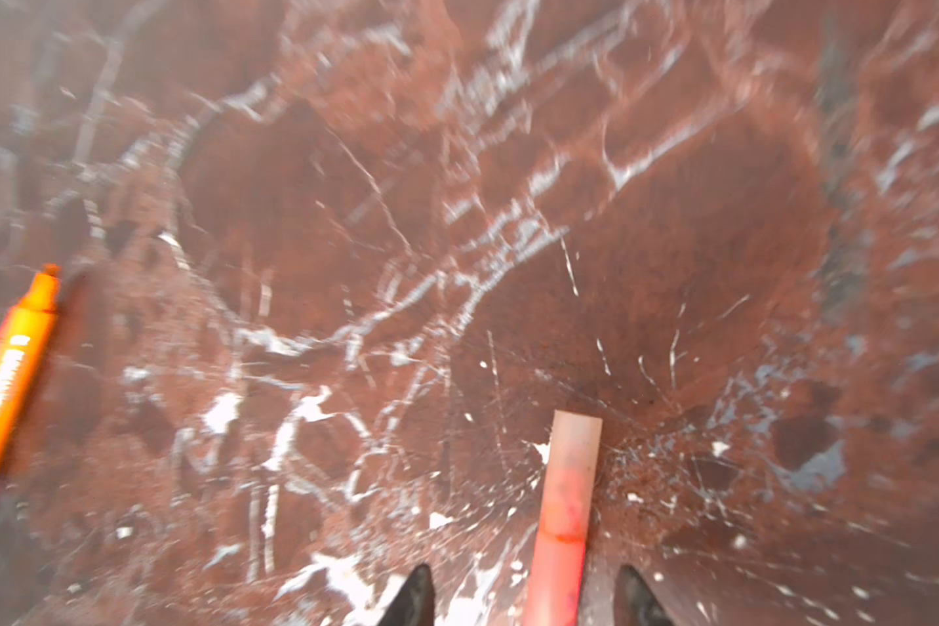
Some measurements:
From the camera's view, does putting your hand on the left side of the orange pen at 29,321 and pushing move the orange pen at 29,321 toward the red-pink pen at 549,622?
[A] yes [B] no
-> [A] yes
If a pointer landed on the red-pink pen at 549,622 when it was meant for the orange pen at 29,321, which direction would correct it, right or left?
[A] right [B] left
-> [B] left
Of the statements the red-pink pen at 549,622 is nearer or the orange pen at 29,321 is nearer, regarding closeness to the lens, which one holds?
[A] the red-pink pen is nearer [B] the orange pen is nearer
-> [A] the red-pink pen is nearer
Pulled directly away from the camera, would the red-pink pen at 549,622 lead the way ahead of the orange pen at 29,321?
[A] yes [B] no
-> [B] no
